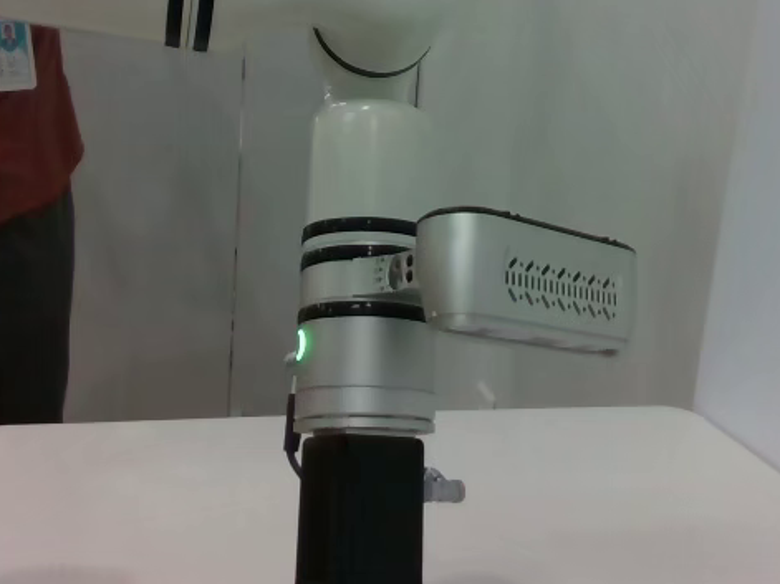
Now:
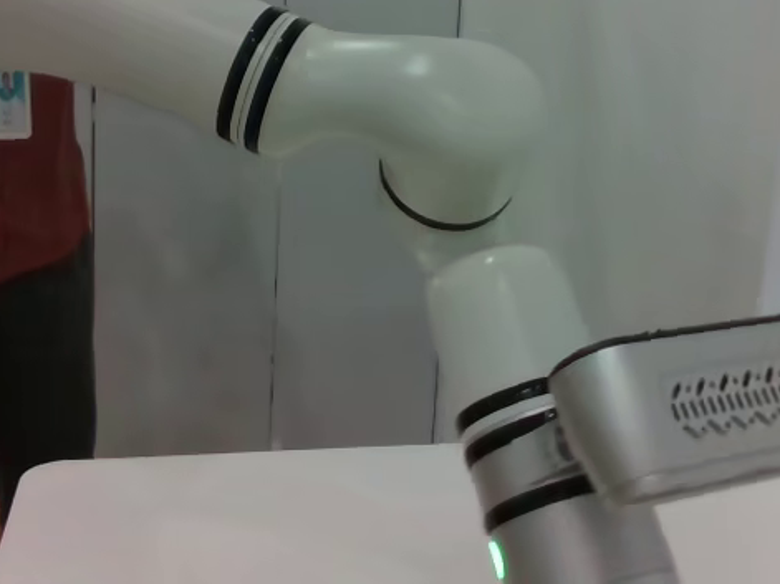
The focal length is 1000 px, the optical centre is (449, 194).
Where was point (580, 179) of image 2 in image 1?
[546, 154]
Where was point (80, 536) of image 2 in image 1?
[20, 497]
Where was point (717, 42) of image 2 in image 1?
[685, 19]
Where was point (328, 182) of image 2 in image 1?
[294, 151]
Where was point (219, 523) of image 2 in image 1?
[164, 487]
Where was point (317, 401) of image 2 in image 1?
[277, 370]
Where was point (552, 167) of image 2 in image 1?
[518, 142]
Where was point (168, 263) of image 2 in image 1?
[128, 228]
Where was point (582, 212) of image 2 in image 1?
[546, 187]
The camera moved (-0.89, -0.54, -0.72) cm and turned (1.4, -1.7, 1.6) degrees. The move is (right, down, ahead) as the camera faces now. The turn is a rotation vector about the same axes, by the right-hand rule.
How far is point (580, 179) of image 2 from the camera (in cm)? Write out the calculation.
Match in image 1: (546, 154)
Lens distortion: small
With the camera's turn undone = (546, 154) rotated by (-1.4, 1.7, -1.6) degrees = (575, 175)
Disparity in x = 575 - 580 = -5 px, too small to triangulate
Estimated depth ≈ 146.6 cm
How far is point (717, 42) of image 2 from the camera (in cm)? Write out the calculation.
Match in image 1: (685, 19)
Lens distortion: small
With the camera's turn undone = (685, 19) rotated by (-1.4, 1.7, -1.6) degrees = (711, 36)
Disparity in x = 711 - 717 = -6 px, too small to triangulate
Estimated depth ≈ 114.3 cm
